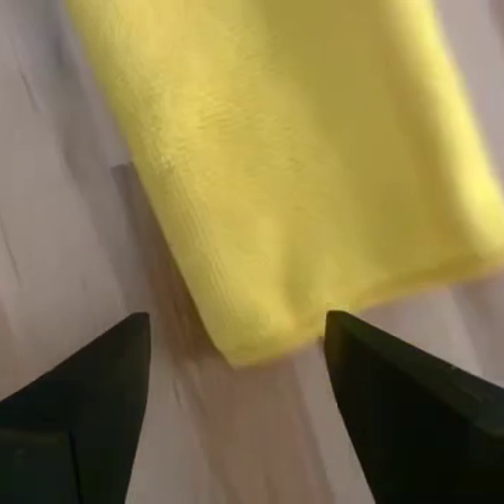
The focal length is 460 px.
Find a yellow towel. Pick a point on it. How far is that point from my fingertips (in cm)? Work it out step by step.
Where the fingertips would meet: at (241, 331), depth ~ 10.9 cm
Yellow towel: at (290, 104), depth ~ 13.5 cm
Forward = object depth - fingertip depth = 13.5 - 10.9 = 2.6 cm
Right of the fingertips ~ 1.7 cm
Down from the fingertips ~ -6.3 cm
Straight-line distance = sqrt(forward**2 + right**2 + down**2) = sqrt(2.6**2 + 1.7**2 + (-6.3)**2) = 7.0 cm
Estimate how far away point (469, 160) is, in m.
0.130
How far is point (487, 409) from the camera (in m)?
0.062
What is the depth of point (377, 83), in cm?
13.3
